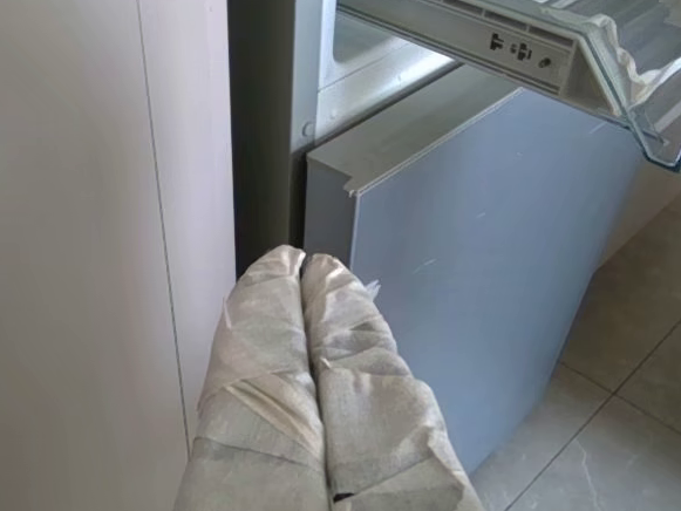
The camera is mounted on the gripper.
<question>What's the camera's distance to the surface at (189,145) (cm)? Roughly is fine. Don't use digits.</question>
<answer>Fifty-two centimetres</answer>
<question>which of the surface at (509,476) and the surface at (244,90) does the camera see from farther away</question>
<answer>The surface at (509,476)</answer>
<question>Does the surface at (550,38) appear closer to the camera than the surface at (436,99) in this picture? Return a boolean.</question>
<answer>True</answer>
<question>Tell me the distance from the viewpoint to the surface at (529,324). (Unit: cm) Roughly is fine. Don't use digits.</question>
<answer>One hundred five centimetres</answer>
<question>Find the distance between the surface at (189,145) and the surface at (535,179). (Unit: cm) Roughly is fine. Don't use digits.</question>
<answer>Forty centimetres</answer>
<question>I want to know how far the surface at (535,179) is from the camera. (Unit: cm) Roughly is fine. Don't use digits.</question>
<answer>Eighty centimetres</answer>
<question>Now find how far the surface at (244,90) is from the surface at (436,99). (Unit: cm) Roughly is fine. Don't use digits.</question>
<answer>Seventeen centimetres</answer>
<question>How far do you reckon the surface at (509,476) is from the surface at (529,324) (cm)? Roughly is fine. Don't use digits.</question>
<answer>Thirty-eight centimetres</answer>
